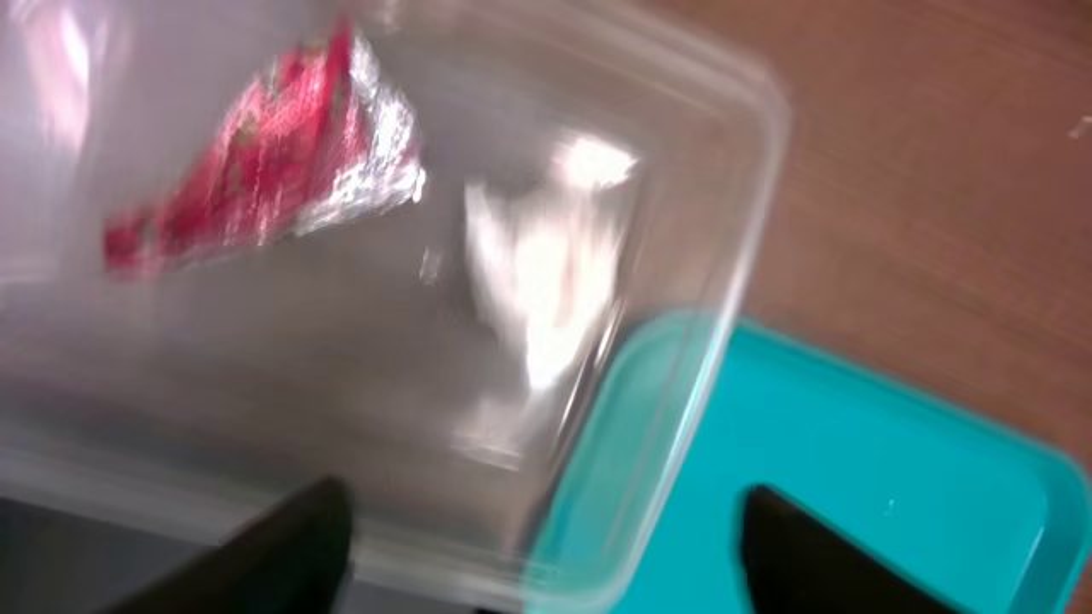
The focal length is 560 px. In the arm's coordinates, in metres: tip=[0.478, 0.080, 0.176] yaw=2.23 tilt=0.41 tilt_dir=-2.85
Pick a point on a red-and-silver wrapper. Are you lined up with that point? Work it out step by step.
Red-and-silver wrapper: at (309, 162)
Spot straight below the gripper: (490, 350)
Gap right in the image ≈ -0.077 m
Gap up in the image ≈ 0.085 m
Image right, in the arm's axes = (cos(yaw), sin(yaw)) = (cos(2.23), sin(2.23)) = (-0.612, 0.790)
Image up, in the arm's axes = (-sin(yaw), cos(yaw)) = (-0.790, -0.612)
Move = gap right × image right + gap up × image up = -0.077 × (-0.612, 0.790) + 0.085 × (-0.790, -0.612) = (-0.020, -0.113) m
Goal = tip + move = (0.478, 0.080) + (-0.020, -0.113) = (0.458, -0.033) m
Distance to move = √((-0.020)² + (-0.113)²) = 0.115 m
Lined up (within 0.02 m)? 0.115 ≥ 0.02, so no
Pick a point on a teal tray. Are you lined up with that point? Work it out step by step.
Teal tray: at (946, 493)
Spot straight below the gripper: (490, 350)
Gap right in the image ≈ 0.261 m
Gap up in the image ≈ -0.088 m
Image right, in the arm's axes = (cos(yaw), sin(yaw)) = (cos(2.23), sin(2.23)) = (-0.612, 0.790)
Image up, in the arm's axes = (-sin(yaw), cos(yaw)) = (-0.790, -0.612)
Move = gap right × image right + gap up × image up = 0.261 × (-0.612, 0.790) + (-0.088) × (-0.790, -0.612) = (-0.090, 0.260) m
Goal = tip + move = (0.478, 0.080) + (-0.090, 0.260) = (0.388, 0.340) m
Distance to move = √((-0.090)² + 0.260²) = 0.275 m
Lined up (within 0.02 m)? 0.275 ≥ 0.02, so no
